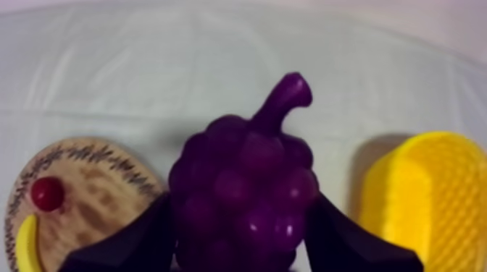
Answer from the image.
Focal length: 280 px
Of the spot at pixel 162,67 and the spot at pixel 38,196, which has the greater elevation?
The spot at pixel 38,196
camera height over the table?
353 millimetres
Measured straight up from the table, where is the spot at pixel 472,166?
80 millimetres
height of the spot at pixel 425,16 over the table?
50 millimetres
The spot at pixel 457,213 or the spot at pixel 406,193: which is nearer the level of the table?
The spot at pixel 406,193
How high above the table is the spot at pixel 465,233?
62 millimetres
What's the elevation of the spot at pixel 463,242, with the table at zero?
61 millimetres
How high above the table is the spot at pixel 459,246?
55 millimetres
